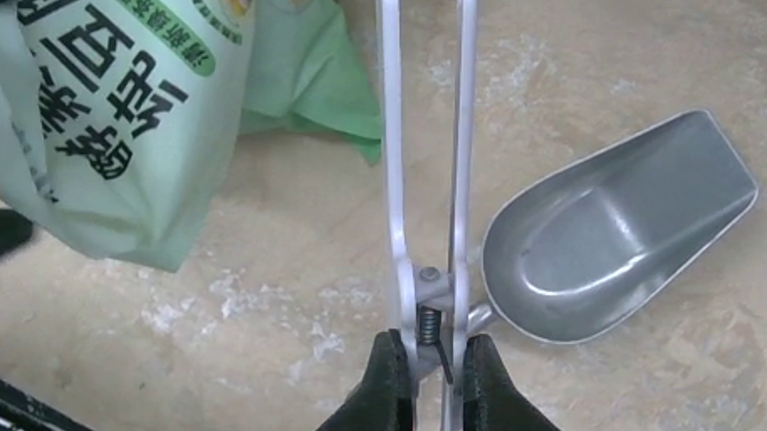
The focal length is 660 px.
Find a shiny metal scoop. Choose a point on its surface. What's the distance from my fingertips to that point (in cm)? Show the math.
Where the fingertips would meet: pixel (440, 345), depth ≈ 15.0 cm
Shiny metal scoop: pixel (586, 245), depth ≈ 35.8 cm
Forward = object depth - fingertip depth = 35.8 - 15.0 = 20.8 cm
Right of the fingertips ≈ 7.7 cm
Down from the fingertips ≈ -3.2 cm
Total distance = √(forward² + right² + down²) = √(20.8² + 7.7² + (-3.2)²) = 22.4 cm
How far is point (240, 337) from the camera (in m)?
0.392
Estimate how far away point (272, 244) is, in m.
0.384
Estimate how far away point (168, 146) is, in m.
0.240
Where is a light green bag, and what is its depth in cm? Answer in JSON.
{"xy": [175, 10], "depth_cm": 24.7}
